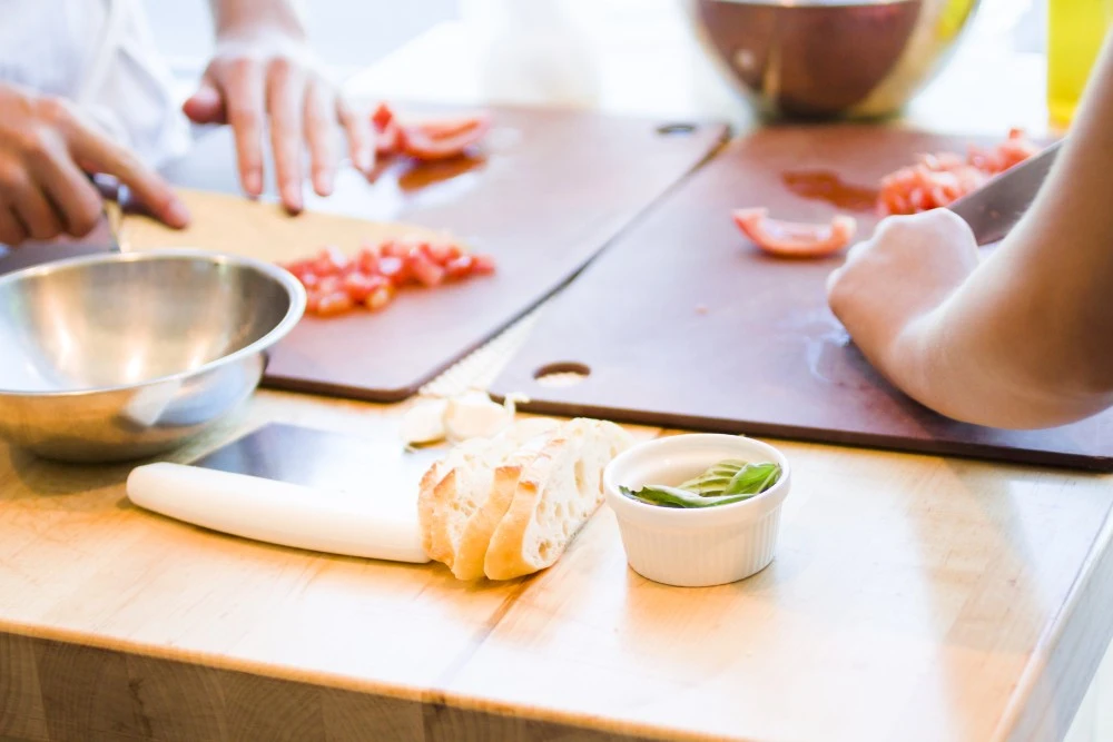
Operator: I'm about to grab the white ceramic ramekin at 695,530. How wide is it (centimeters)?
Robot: ~8.5 centimeters
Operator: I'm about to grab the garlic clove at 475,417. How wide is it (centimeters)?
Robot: ~2.5 centimeters
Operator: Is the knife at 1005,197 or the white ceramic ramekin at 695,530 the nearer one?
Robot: the white ceramic ramekin
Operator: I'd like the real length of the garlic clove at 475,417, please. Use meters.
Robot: ~0.038 meters
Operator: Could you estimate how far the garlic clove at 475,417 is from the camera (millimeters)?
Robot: ~1118 millimeters
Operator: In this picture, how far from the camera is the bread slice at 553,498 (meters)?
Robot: ~1.007 meters
